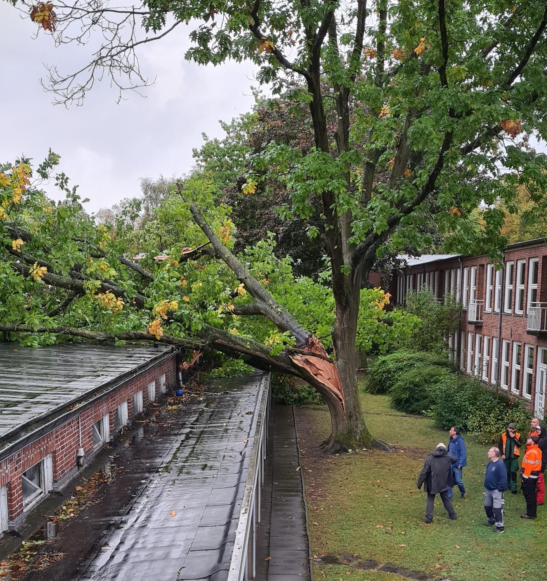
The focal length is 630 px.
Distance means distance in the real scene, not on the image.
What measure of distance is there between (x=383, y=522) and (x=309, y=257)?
19.1 metres

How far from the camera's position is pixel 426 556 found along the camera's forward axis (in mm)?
10239

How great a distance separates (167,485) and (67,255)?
20.1 feet

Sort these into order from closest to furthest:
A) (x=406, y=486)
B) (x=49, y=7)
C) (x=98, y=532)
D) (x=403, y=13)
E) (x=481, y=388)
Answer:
(x=98, y=532), (x=49, y=7), (x=403, y=13), (x=406, y=486), (x=481, y=388)

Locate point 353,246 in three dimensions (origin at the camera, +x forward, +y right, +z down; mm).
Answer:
(15820, 2030, -1120)

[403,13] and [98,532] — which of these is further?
[403,13]

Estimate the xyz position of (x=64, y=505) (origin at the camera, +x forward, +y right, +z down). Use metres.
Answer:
(8.77, -2.87, 2.96)

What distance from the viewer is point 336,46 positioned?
13.9 meters

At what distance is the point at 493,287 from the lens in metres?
27.2

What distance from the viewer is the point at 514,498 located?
13809 millimetres

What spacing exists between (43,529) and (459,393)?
16.1 m

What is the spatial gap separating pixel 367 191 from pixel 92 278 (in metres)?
7.21

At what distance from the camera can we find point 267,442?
17048 millimetres

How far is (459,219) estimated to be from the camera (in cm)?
1265

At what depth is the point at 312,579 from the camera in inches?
342

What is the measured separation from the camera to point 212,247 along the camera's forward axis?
57.8ft

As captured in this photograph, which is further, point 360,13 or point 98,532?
point 360,13

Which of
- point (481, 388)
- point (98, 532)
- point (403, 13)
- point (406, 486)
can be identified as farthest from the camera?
point (481, 388)

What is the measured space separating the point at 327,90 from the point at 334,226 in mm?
13122

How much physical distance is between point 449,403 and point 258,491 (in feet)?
40.9

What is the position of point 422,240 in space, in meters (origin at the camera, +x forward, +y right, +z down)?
(13.79, 3.30, -1.10)

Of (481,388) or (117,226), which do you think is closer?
(117,226)

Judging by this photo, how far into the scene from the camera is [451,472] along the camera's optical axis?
12.0 m
